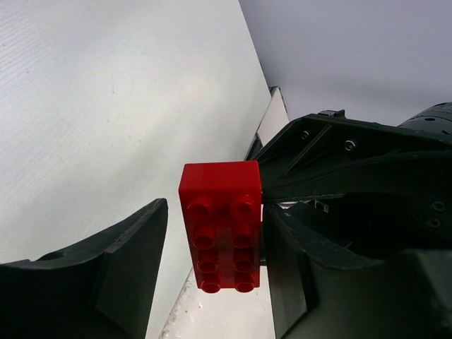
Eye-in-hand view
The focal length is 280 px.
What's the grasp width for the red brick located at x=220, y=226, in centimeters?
about 3.4 centimetres
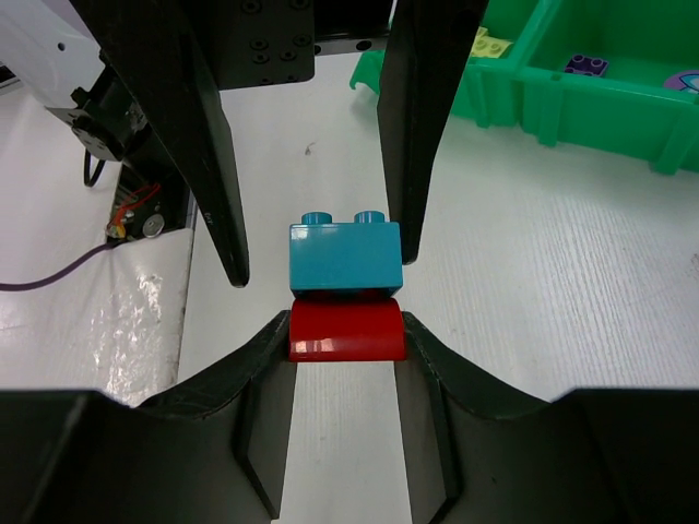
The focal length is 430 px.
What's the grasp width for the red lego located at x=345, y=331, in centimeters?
about 1.7 centimetres
